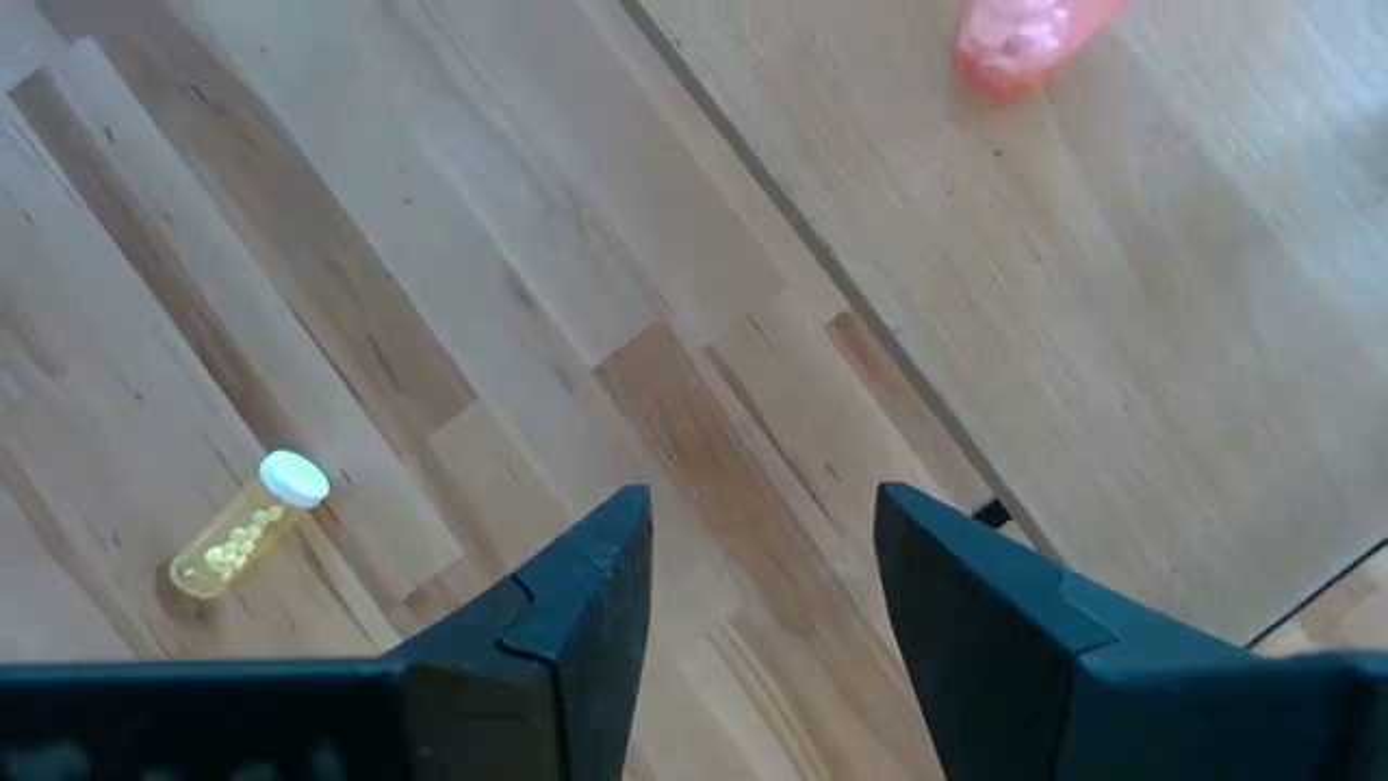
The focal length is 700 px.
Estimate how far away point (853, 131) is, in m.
0.154
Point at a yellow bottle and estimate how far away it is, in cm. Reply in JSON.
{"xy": [276, 500], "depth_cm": 28.8}
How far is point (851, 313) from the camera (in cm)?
29.9
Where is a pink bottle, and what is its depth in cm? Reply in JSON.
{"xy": [1020, 40], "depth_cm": 14.6}
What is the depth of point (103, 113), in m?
0.299
